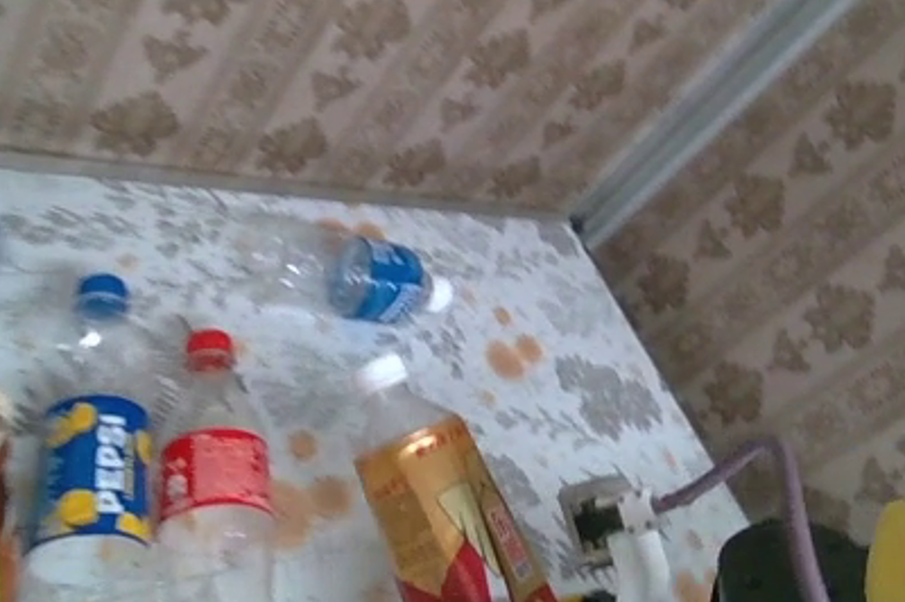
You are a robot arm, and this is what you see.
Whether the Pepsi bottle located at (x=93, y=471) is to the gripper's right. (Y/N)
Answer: N
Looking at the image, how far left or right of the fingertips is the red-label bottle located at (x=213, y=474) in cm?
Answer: 10.8 left
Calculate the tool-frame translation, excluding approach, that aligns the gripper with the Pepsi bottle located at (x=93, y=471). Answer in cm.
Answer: 15.9 left, 22.5 down
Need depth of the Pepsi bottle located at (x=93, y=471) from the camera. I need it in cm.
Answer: 42.9
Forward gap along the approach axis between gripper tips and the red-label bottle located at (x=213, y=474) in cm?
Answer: 29.0
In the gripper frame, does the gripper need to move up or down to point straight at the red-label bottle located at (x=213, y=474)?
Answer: down
